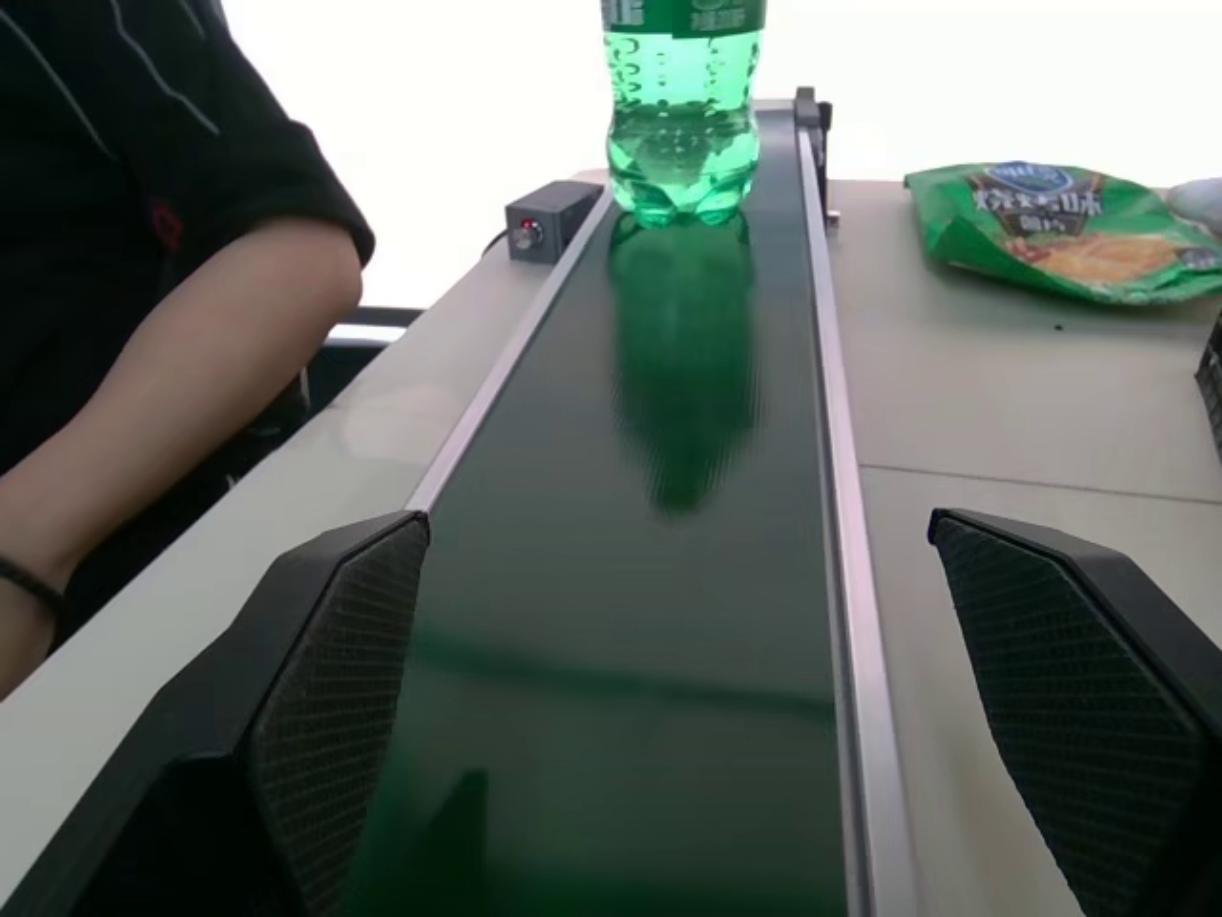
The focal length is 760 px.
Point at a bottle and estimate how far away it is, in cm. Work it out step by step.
Pixel: (680, 115)
Endpoints: (613, 113), (753, 113)
Size in the image = 753 - 613 = 140 px
Physical size: about 5.6 cm
Distance = focal length * physical size / size in the image = 760 * 5.6 / 140 = 30.4 cm
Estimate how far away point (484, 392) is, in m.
0.20
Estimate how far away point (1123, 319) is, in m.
0.36
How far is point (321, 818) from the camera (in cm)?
6.6
